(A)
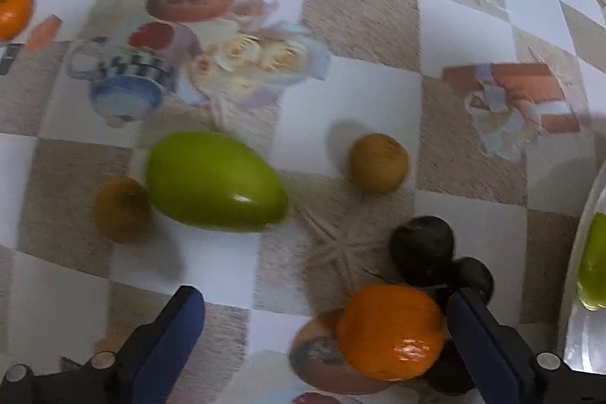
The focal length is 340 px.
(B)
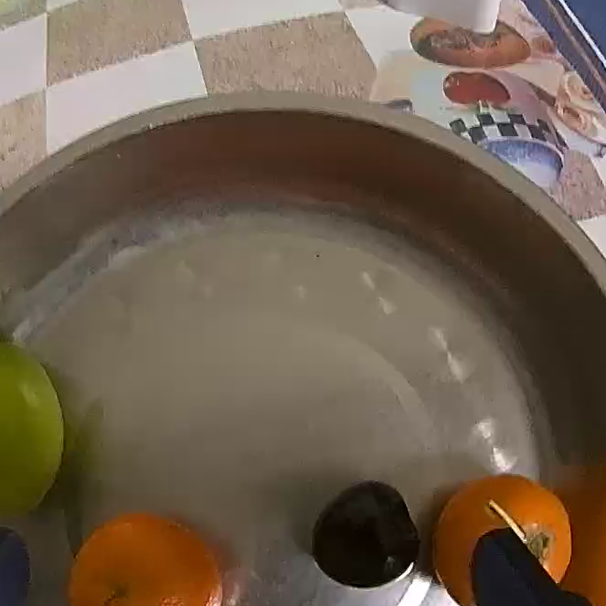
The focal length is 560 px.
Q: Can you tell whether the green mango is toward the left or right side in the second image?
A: left
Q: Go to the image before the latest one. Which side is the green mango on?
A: left
